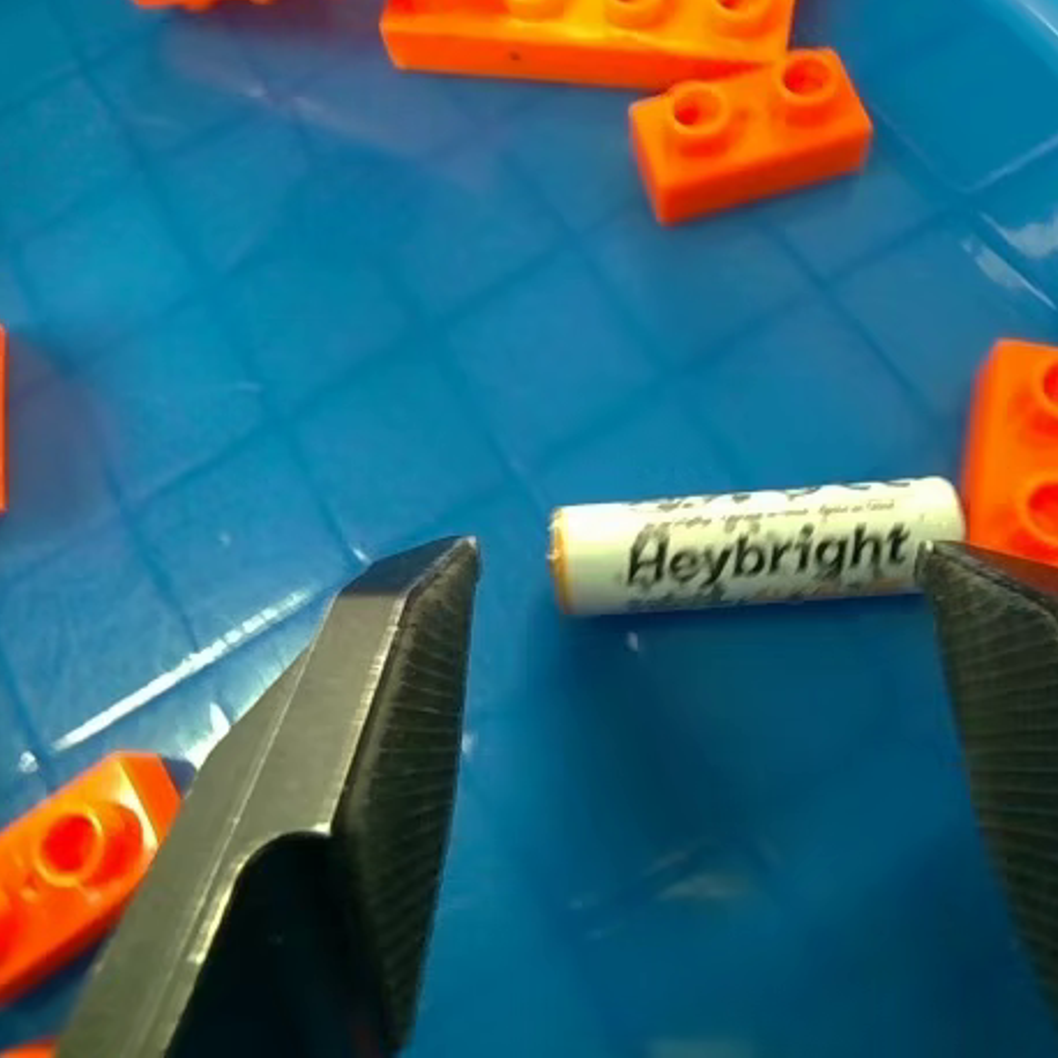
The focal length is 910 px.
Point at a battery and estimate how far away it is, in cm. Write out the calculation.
Position in the image: (832, 539)
Edges: (550, 564), (965, 531)
Size in pixels = sqrt((965 - 550)^2 + (564 - 531)^2) = 416 px
Actual size: about 5.0 cm
Distance = focal length * actual size / size in pixels = 910 * 5.0 / 416 = 10.9 cm
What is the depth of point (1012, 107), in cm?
13.7
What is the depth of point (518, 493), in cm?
12.7
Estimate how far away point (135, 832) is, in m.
0.108
